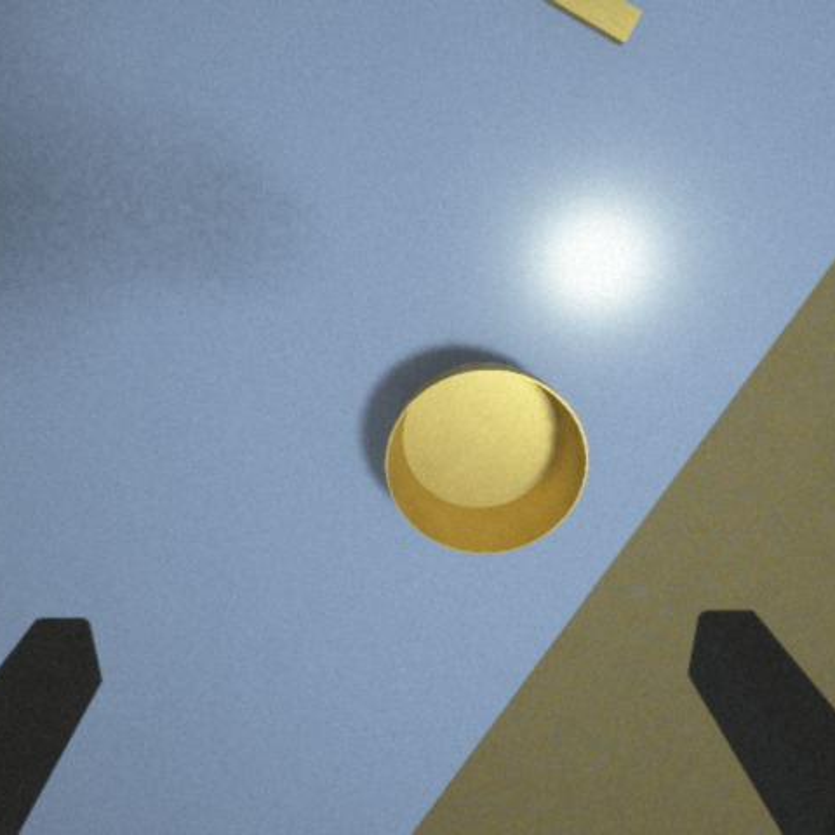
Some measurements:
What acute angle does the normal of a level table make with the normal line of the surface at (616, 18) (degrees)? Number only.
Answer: 0
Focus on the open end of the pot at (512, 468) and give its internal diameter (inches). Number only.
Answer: 4.7
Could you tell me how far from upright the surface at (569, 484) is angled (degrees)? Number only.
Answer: 7
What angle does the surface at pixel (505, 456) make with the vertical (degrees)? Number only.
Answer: 90
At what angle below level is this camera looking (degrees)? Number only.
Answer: 70
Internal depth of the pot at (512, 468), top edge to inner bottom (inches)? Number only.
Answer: 1.9
